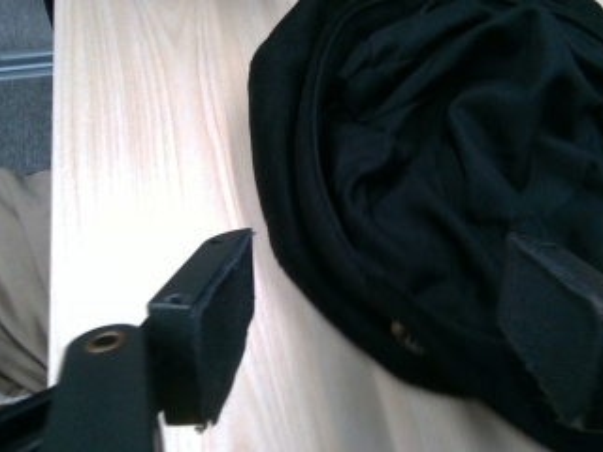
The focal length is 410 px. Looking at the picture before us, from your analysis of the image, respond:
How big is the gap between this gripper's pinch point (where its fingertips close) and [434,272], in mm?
64

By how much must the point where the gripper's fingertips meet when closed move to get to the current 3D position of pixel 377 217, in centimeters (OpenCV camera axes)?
(1.5, -1.0, 6.3)

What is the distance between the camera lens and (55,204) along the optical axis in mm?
203

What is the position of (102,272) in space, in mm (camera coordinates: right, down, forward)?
(-87, 20, 189)

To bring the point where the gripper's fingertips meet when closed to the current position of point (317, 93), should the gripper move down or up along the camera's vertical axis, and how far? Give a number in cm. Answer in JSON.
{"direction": "up", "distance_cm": 6.4}

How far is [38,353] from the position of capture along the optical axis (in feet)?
0.901

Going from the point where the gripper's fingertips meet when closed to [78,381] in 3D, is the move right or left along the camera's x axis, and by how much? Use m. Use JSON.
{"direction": "left", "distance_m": 0.049}

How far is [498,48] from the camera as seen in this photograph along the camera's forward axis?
0.175 m

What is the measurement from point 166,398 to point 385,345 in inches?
4.43

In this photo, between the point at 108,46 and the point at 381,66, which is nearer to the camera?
the point at 381,66

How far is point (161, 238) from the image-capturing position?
0.645ft

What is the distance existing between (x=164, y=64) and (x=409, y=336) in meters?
0.200

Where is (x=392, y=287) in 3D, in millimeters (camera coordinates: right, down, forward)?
(35, 23, 152)

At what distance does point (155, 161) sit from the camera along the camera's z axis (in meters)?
0.214

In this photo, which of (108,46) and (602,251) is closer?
(602,251)

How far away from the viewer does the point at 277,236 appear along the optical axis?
170 millimetres

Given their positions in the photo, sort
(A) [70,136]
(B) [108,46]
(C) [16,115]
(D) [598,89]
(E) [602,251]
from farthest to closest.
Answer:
(C) [16,115] > (B) [108,46] > (A) [70,136] > (D) [598,89] > (E) [602,251]

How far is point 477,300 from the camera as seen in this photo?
0.160 m

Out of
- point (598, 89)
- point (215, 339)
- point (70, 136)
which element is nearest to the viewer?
point (215, 339)

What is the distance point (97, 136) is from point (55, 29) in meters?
0.086

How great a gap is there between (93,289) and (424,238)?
0.474ft

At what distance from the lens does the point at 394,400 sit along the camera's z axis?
168 millimetres

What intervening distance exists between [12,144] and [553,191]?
1.151 meters

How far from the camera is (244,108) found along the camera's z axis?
231 mm

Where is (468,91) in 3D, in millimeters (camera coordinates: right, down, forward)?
(75, -61, 178)

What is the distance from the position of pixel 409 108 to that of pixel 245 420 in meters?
0.153
